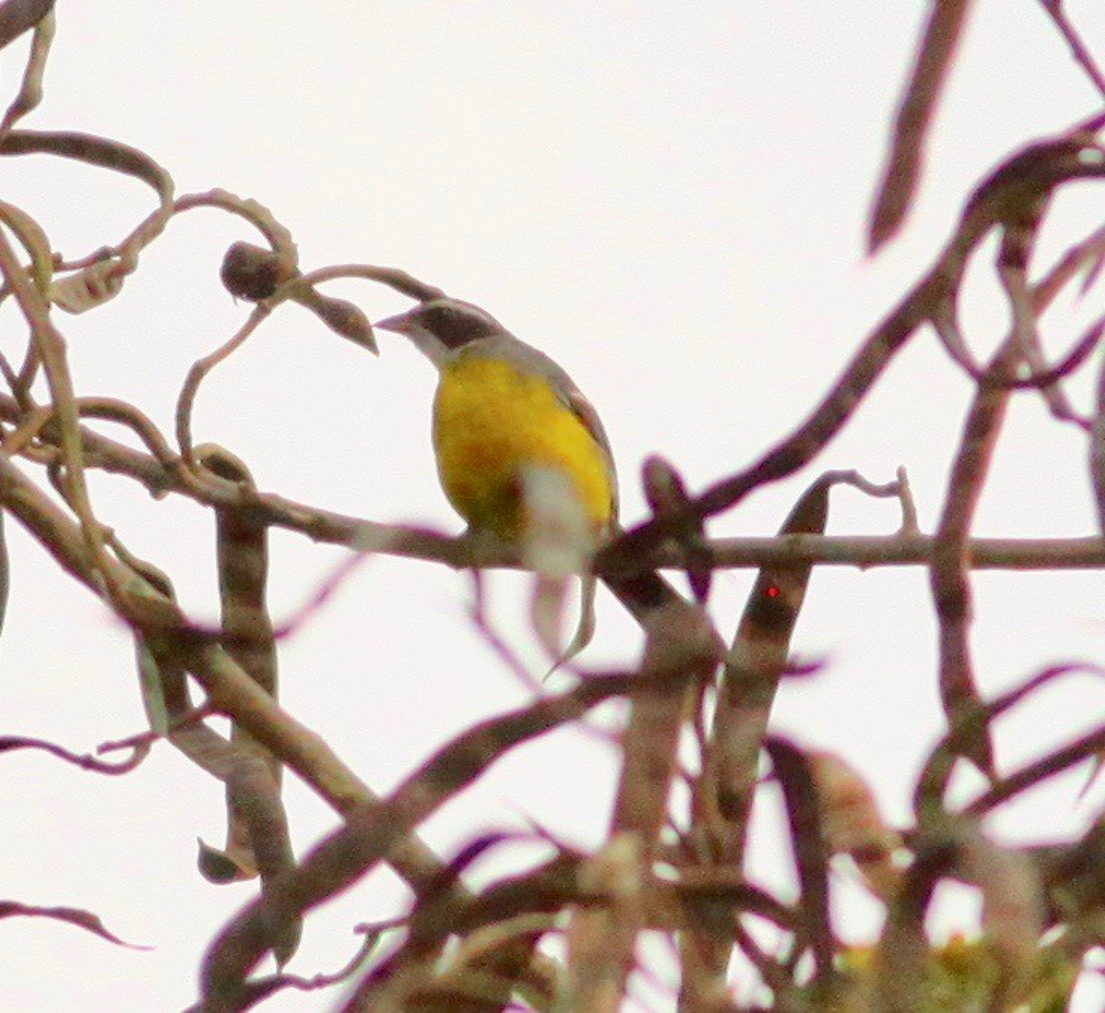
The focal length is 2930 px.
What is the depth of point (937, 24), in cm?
63.0
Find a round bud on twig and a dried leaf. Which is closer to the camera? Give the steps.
Round bud on twig: at (254, 270), depth ≈ 80.7 cm
Dried leaf: at (856, 821), depth ≈ 63.9 cm
Depths: 63.9 < 80.7
Closer: dried leaf
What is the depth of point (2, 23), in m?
0.73
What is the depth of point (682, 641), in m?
0.63
